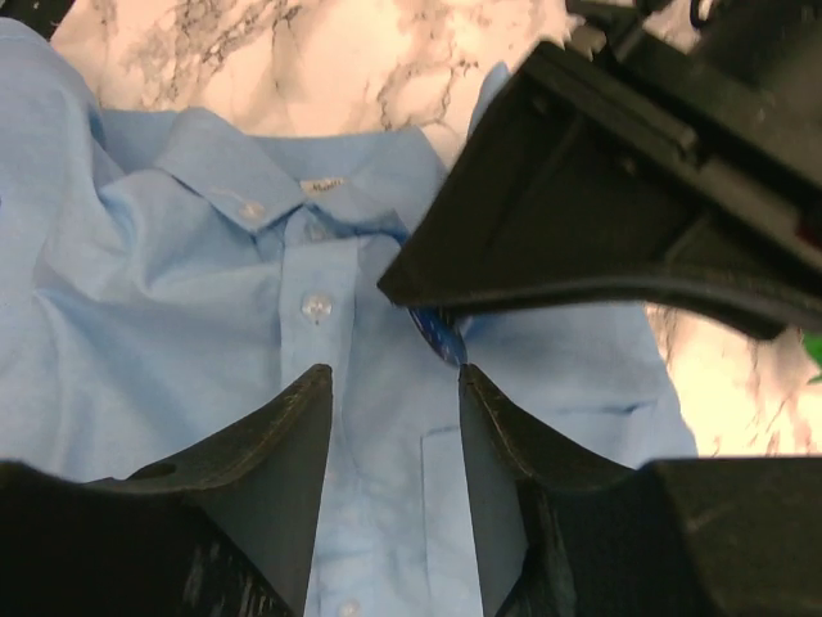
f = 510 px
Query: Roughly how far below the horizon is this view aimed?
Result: Approx. 72 deg.
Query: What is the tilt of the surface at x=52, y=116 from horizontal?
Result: Approx. 19 deg.
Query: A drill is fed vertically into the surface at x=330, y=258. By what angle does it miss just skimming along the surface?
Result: Approx. 72 deg.
